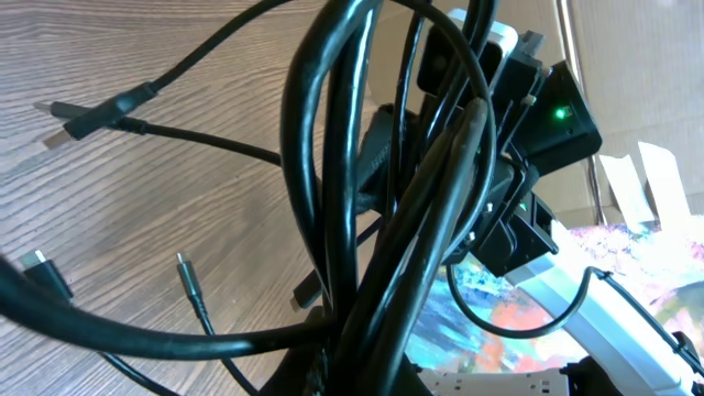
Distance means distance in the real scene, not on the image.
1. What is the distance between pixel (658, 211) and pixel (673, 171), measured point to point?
About 0.094 metres, straight-line.
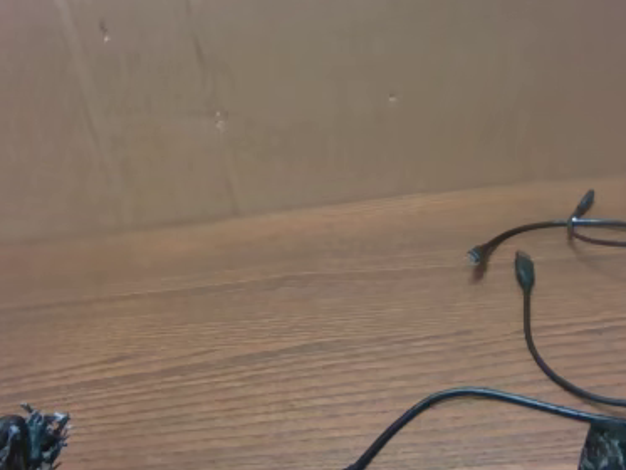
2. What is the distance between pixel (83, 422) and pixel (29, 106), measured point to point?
About 0.414 metres, straight-line.
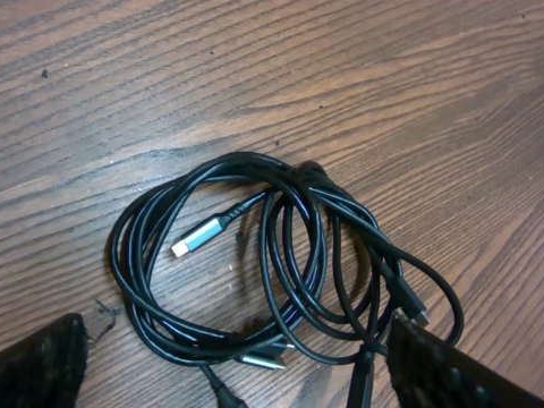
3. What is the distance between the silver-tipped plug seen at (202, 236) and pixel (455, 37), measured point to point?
About 0.290 metres, straight-line.
